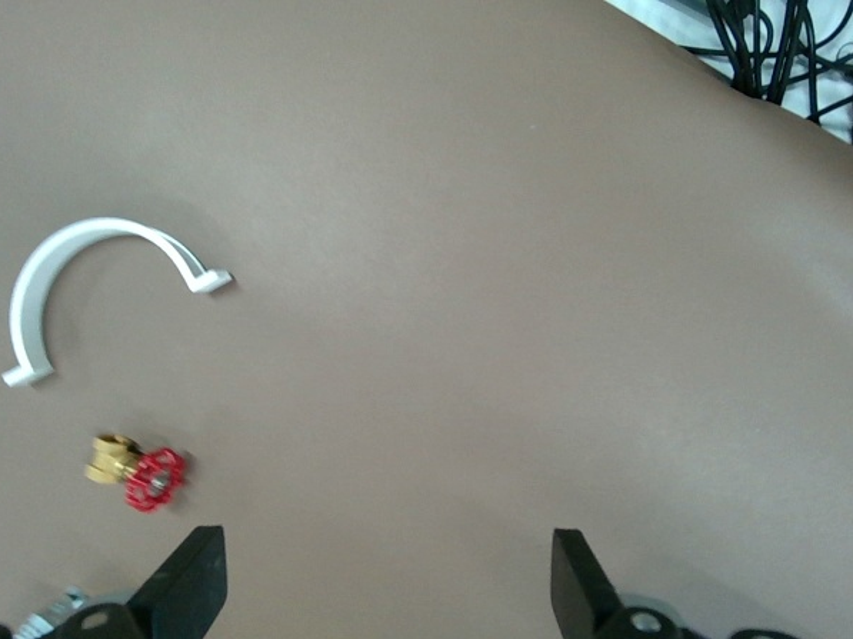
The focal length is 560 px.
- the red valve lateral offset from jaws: left by 0.197 m
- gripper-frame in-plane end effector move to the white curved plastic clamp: left by 0.283 m, up by 0.120 m
